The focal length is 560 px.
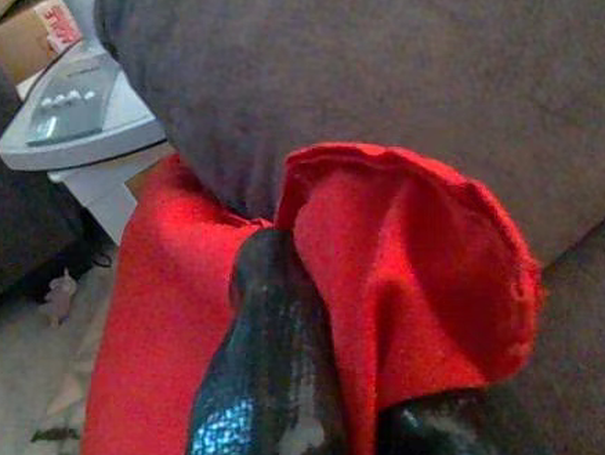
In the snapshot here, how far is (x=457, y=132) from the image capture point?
0.645 ft

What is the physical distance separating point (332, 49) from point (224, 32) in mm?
45

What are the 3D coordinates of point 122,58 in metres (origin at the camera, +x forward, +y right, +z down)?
(0.272, -0.089, -0.083)

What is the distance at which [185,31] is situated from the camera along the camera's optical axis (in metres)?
0.23

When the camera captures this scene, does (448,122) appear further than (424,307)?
Yes

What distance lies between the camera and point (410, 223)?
66mm

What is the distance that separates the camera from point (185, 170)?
0.29 m

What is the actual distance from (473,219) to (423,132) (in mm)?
138

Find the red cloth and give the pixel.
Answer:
[419,277]

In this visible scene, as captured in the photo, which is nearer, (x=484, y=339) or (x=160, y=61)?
(x=484, y=339)

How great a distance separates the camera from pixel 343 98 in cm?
19.3

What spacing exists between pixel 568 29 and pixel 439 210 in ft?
0.58

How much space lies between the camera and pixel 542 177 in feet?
0.68

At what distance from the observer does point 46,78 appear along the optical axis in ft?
2.18

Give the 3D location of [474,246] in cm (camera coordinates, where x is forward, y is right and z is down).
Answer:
(6.1, 1.9, 0.2)

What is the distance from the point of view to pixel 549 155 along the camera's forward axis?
20.7cm

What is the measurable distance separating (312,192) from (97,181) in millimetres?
598

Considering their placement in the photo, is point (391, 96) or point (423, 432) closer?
point (423, 432)
